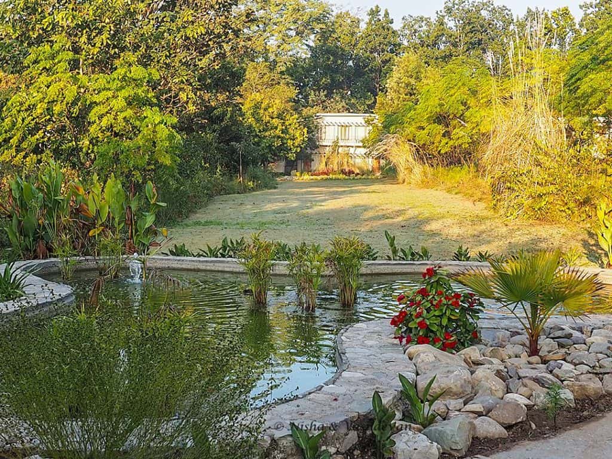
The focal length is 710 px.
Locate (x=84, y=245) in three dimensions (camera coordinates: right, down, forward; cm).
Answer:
(-310, 23, 994)

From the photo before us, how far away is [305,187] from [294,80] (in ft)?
71.1

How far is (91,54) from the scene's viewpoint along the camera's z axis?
16094 mm

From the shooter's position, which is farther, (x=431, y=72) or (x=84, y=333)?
(x=431, y=72)

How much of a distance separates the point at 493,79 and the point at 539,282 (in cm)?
1352

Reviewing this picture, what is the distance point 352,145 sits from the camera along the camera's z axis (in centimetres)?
4188

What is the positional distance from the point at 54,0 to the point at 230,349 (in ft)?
51.0

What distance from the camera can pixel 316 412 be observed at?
3.65 metres

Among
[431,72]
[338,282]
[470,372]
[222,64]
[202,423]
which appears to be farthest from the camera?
[431,72]

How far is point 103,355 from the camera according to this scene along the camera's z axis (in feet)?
9.16

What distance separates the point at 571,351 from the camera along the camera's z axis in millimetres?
5098

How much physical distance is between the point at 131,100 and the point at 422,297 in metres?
11.1

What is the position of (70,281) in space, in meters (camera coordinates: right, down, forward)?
(-2.87, 0.64, 8.62)

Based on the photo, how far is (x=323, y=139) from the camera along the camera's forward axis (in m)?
41.5

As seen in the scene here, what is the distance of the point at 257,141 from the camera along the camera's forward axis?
30344mm

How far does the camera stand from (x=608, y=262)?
908 centimetres

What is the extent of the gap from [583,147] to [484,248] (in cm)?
403

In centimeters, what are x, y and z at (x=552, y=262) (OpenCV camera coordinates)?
(165, 22, 475)

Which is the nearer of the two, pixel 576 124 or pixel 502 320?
pixel 502 320

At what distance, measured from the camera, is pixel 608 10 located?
39.9m

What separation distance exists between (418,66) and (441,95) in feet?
41.7

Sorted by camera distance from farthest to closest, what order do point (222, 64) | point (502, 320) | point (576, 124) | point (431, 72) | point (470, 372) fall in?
point (431, 72) → point (222, 64) → point (576, 124) → point (502, 320) → point (470, 372)

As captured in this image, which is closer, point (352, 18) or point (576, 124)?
point (576, 124)
